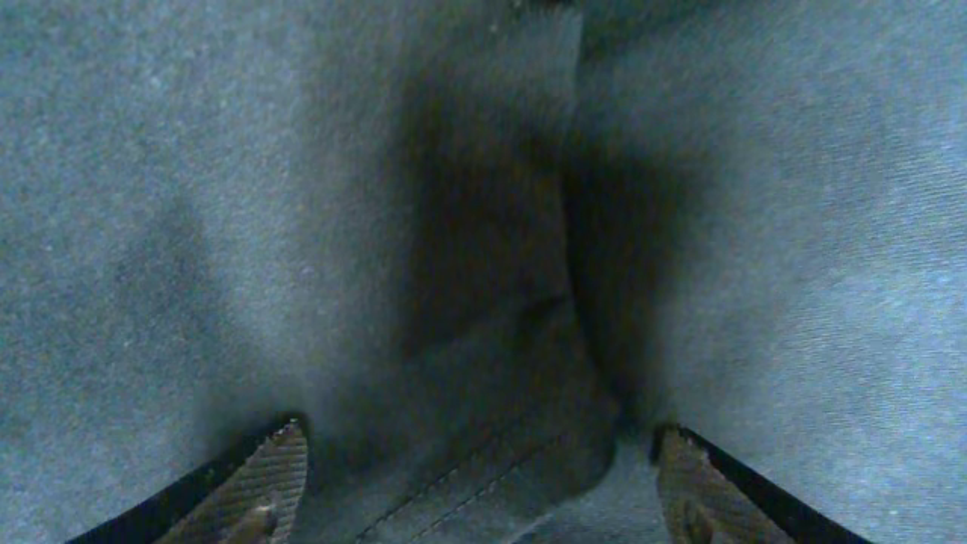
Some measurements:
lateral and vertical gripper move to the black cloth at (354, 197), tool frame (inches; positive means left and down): (0.8, -1.9)
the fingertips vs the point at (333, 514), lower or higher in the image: higher
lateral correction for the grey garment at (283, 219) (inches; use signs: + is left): 1.2
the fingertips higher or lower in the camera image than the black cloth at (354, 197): lower
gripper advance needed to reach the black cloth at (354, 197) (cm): 0.5
